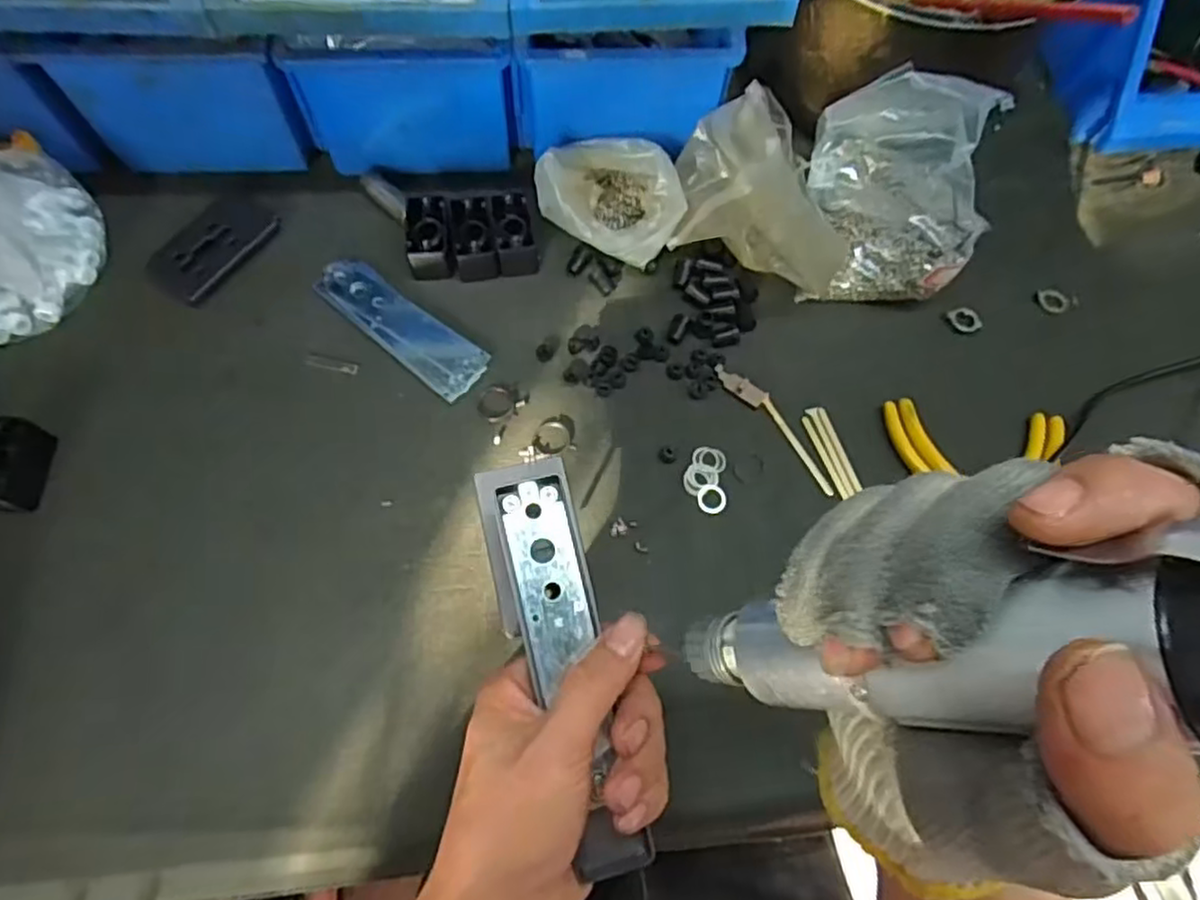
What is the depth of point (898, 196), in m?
0.432
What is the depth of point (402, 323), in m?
0.502
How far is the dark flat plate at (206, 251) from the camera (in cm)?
51.2
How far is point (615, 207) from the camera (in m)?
0.497
